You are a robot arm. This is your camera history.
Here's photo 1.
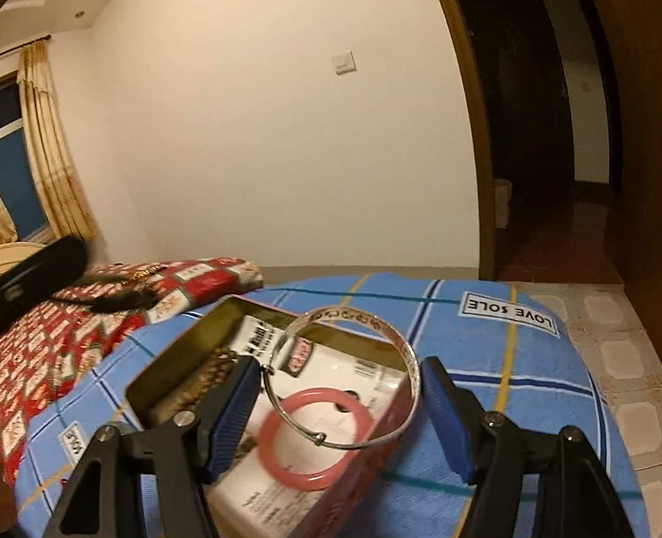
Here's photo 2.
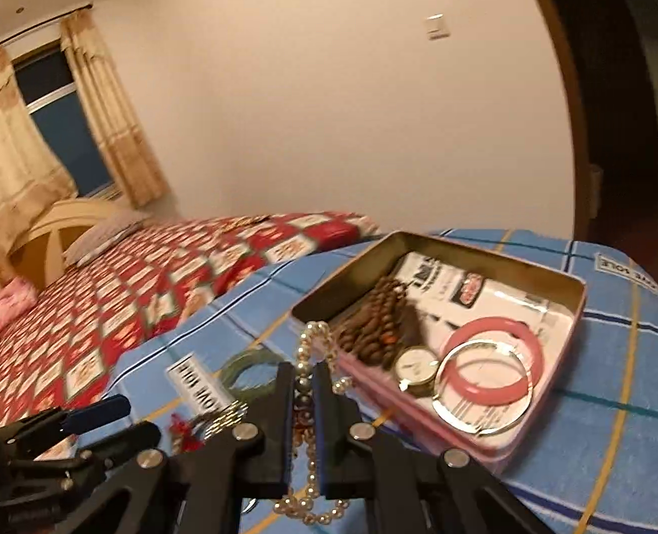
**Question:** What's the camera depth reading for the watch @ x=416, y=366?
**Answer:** 19.9 cm

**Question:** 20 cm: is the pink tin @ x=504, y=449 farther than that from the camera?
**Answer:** Nope

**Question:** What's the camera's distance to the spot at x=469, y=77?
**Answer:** 89.7 cm

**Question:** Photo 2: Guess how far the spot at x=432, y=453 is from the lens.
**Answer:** 15.0 cm

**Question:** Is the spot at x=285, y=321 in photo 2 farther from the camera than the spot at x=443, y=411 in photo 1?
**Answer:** Yep

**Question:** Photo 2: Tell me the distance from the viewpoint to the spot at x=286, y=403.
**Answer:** 9.0 cm

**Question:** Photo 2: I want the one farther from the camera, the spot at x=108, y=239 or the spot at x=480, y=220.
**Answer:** The spot at x=108, y=239

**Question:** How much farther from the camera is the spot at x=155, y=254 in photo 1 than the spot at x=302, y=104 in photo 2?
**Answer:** 73.3 cm

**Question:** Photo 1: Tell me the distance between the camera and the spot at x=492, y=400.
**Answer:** 14.7 cm

